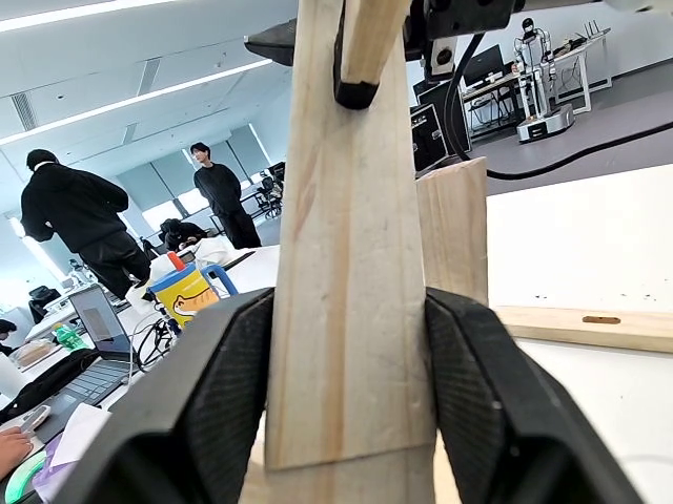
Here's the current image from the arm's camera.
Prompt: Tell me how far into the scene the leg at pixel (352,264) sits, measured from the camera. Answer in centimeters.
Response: about 8.5 cm

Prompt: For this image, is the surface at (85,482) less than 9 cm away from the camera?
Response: yes

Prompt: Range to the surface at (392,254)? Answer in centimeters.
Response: about 8.7 cm

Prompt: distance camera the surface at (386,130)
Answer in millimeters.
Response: about 97 mm

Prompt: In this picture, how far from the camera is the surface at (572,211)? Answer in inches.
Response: about 21.7 in

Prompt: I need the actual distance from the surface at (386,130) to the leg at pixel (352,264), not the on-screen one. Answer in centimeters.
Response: about 4.4 cm

